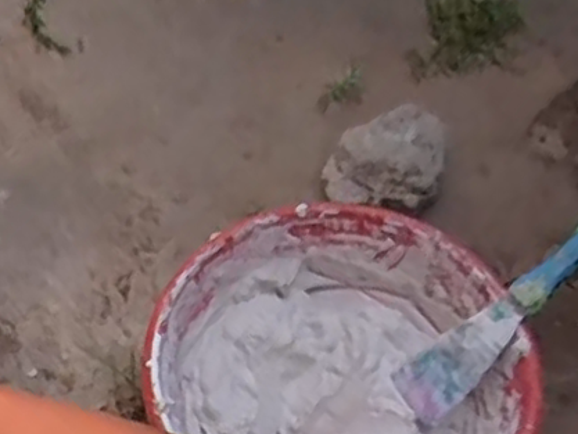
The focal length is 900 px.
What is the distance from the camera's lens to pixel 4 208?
30.33 inches

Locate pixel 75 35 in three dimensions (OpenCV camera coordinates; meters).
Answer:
(-0.217, -0.184, 0.899)

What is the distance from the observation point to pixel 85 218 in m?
0.775

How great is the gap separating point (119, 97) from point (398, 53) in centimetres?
28.0

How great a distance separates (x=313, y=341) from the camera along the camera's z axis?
681 millimetres

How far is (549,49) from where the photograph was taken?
91.5 cm

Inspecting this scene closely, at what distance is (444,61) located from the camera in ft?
2.960

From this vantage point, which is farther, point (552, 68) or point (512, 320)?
point (552, 68)

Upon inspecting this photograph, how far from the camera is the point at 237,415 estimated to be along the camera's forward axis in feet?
2.131

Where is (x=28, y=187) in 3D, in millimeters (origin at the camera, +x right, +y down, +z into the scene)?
(-233, -26, 783)

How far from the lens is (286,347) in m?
0.676

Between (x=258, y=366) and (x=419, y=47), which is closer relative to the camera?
(x=258, y=366)

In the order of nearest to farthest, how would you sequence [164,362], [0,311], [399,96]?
[164,362], [0,311], [399,96]

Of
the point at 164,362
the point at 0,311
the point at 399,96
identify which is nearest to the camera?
the point at 164,362

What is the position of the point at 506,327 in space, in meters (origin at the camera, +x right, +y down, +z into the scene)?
(0.147, 0.076, 0.631)

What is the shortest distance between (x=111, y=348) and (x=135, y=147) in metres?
0.215

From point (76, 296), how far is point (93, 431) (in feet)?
1.182

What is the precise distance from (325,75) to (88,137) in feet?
0.783

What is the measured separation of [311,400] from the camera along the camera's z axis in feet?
2.172

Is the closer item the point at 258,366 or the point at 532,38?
the point at 258,366

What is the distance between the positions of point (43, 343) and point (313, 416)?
0.735 ft

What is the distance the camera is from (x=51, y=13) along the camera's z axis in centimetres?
91.6

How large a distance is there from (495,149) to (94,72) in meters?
0.388
